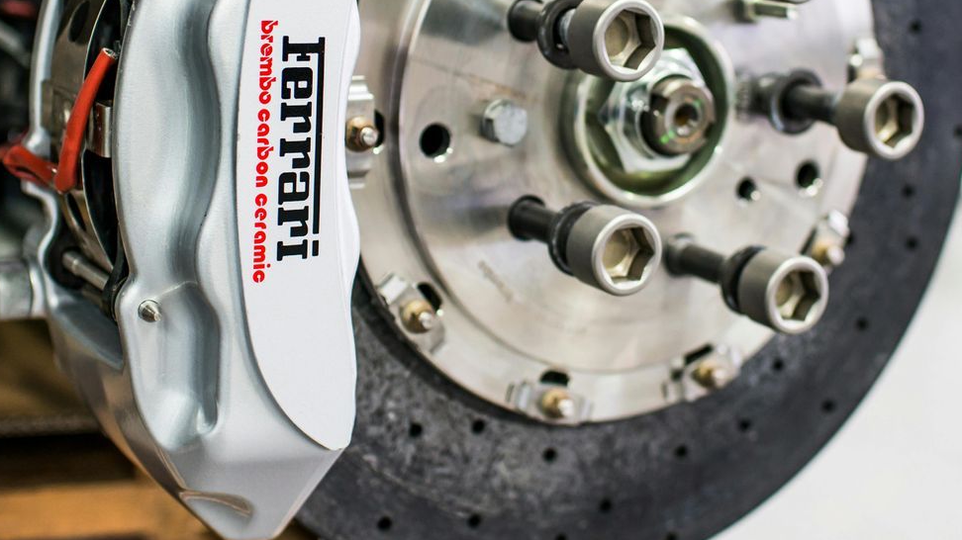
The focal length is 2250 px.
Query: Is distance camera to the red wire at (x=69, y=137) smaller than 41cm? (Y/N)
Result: N.
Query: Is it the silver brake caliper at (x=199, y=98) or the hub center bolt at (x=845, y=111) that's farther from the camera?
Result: I think the hub center bolt.
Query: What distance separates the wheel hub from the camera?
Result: 89cm from the camera.
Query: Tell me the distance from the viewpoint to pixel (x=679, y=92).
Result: Roughly 88cm from the viewpoint.
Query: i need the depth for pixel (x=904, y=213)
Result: Roughly 100cm.
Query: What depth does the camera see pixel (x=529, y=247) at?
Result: The camera is 89cm from pixel (x=529, y=247).
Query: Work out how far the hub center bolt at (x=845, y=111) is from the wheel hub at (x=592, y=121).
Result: Best guess: 10cm.
